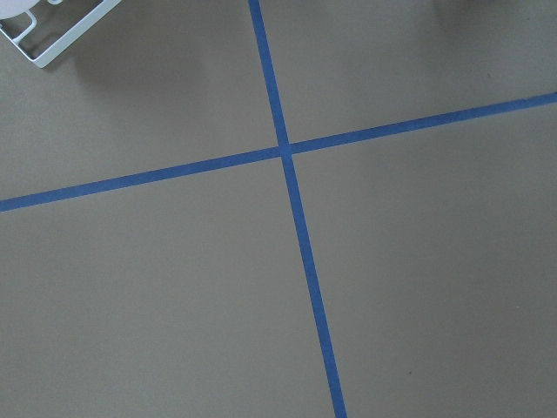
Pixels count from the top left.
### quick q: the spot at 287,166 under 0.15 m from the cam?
no

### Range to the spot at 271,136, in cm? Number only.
37.1

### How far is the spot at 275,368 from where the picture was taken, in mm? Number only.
356

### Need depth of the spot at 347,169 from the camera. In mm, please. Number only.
371

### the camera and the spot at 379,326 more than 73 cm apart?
no

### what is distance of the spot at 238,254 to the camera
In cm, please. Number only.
36.2

